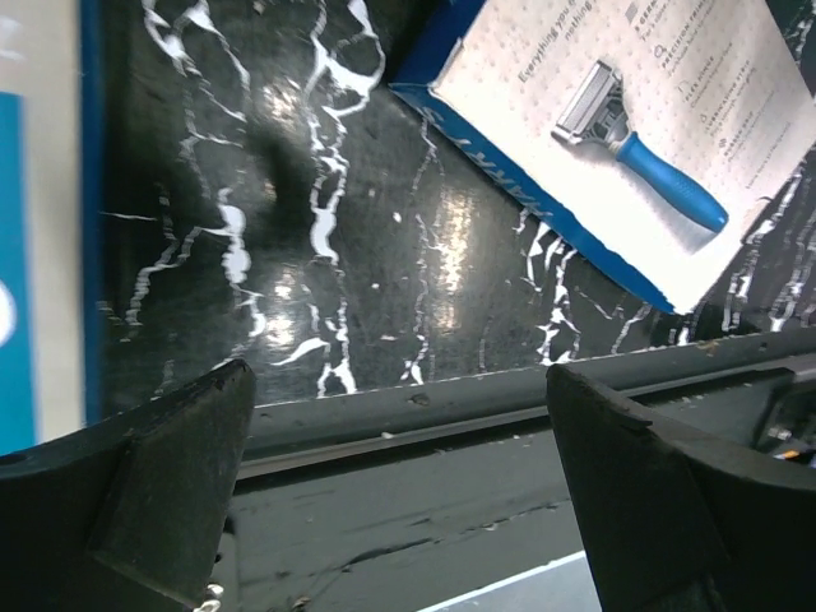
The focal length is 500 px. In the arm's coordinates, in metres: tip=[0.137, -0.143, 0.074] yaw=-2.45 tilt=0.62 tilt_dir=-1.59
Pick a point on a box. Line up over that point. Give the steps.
Box: at (718, 101)
Going straight down, the gripper lands at: (336, 298)
Error right in the picture ~ 0.154 m
Error up in the picture ~ 0.078 m
Picture right, in the arm's axes = (cos(yaw), sin(yaw)) = (cos(-2.45), sin(-2.45)) = (-0.770, -0.638)
Picture up, in the arm's axes = (-sin(yaw), cos(yaw)) = (0.638, -0.770)
Move = error right * picture right + error up * picture up = 0.154 * (-0.770, -0.638) + 0.078 * (0.638, -0.770) = (-0.069, -0.158) m
New position = tip + move = (0.137, -0.143) + (-0.069, -0.158) = (0.068, -0.301) m
Length of the move = sqrt((-0.069)**2 + (-0.158)**2) = 0.172 m
Already lined up (within 0.02 m)? 0.172 >= 0.02, so no
